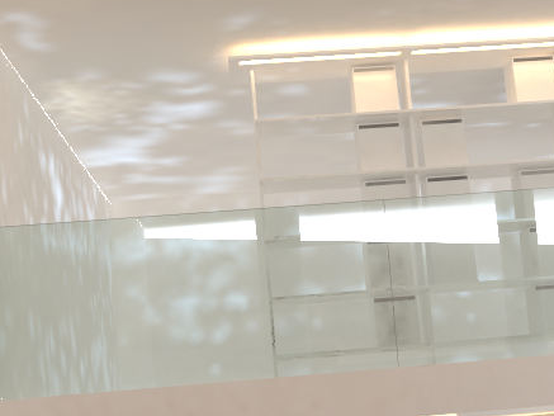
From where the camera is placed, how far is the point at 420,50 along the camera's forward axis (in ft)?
20.5

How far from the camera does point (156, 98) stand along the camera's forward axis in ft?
23.4

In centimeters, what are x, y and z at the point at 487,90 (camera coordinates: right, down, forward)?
(141, -78, 753)

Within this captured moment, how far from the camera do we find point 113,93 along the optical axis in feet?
22.8

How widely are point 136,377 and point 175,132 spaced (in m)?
3.34

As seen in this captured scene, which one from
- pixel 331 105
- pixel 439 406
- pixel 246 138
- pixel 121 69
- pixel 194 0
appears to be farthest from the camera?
pixel 246 138

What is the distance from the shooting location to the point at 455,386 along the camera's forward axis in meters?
4.86

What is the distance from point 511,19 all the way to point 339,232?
1.83m

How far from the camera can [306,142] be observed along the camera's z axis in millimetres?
8631

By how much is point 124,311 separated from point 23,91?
209cm

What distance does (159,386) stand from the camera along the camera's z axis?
494cm

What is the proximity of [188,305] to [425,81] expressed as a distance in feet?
9.37

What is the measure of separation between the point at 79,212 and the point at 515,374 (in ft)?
14.4

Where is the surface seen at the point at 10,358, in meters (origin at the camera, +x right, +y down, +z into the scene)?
(-1.16, 0.66, 4.95)

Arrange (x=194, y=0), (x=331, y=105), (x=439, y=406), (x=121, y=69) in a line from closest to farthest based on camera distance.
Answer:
(x=439, y=406), (x=194, y=0), (x=121, y=69), (x=331, y=105)

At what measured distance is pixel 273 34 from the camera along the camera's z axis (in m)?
6.10

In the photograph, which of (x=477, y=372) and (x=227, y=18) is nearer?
(x=477, y=372)

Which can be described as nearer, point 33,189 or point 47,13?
point 47,13

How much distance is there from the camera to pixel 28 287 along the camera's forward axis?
16.4 ft

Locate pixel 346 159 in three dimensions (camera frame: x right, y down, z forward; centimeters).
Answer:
(58, -40, 933)

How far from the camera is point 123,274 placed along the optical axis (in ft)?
16.5

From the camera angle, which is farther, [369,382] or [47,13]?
[47,13]

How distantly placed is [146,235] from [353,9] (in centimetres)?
166
